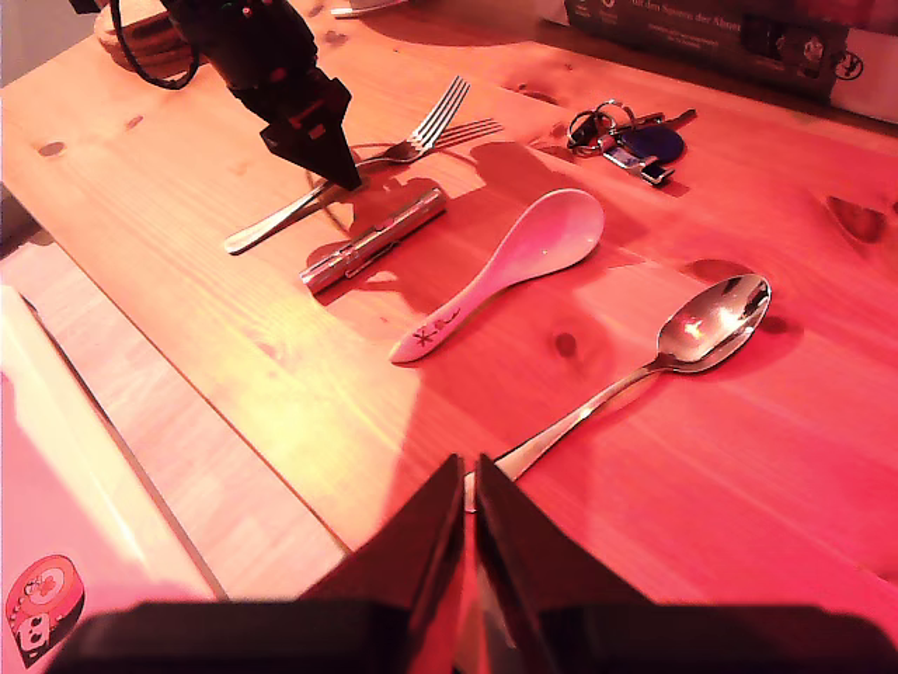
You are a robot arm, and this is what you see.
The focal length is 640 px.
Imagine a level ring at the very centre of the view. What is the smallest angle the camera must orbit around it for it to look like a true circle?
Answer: about 39 deg
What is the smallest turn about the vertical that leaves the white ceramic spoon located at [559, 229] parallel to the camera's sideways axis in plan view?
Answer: about 30 deg
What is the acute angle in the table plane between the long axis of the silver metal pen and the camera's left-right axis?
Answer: about 36 deg
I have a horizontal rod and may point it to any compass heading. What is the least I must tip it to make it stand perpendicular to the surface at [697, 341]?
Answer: about 69 deg
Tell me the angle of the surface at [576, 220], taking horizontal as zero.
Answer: about 76 deg
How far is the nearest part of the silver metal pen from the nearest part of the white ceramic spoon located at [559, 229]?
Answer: about 0.072 m
